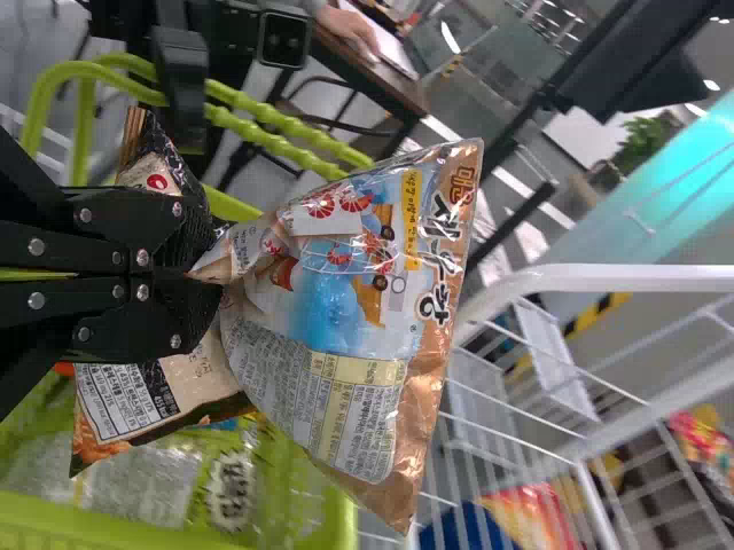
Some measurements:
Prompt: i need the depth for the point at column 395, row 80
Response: Somewhere near 1.11 metres.

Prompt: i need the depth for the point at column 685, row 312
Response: Somewhere near 1.61 metres.

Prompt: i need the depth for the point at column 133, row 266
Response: Somewhere near 0.13 metres.

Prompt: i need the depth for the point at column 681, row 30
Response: Somewhere near 1.41 metres.

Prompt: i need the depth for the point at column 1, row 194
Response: Somewhere near 0.10 metres.

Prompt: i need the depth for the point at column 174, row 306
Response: Somewhere near 0.15 metres.

